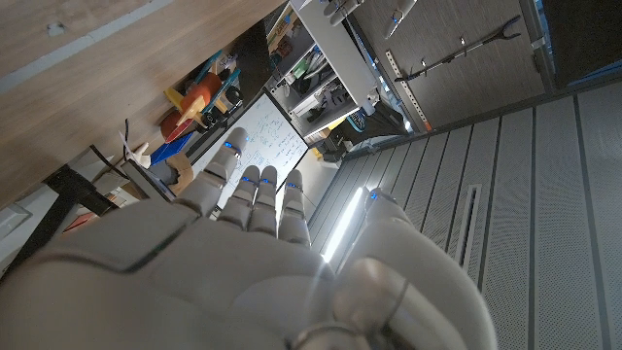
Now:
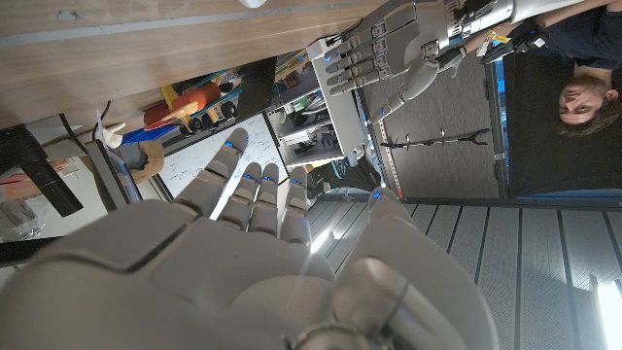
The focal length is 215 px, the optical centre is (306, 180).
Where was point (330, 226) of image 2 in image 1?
[363, 181]
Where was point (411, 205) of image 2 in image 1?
[442, 135]
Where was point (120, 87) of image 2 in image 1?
[130, 102]
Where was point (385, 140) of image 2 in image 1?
[398, 74]
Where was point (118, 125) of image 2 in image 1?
[142, 146]
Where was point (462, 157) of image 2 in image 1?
[491, 62]
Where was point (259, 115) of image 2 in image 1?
[263, 95]
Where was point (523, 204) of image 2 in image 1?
[577, 90]
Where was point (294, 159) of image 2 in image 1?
[309, 128]
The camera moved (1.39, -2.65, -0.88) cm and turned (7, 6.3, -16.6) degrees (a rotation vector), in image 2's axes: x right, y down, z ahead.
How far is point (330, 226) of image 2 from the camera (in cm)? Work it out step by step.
Same point in image 1: (363, 181)
Lens distortion: small
Without the rotation = (363, 181) rotated by (-7, -6.3, 16.6) degrees = (333, 220)
Parallax in y = 220 - 226 = -6 px, too small to triangulate
Depth by eye ~ 236.7 cm
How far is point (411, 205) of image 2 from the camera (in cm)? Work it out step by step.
Same point in image 1: (442, 135)
Lens distortion: small
Without the rotation = (442, 135) rotated by (-7, -6.3, 16.6) degrees = (413, 198)
Parallax in y = 198 - 205 = -7 px, too small to triangulate
Depth by eye ~ 211.4 cm
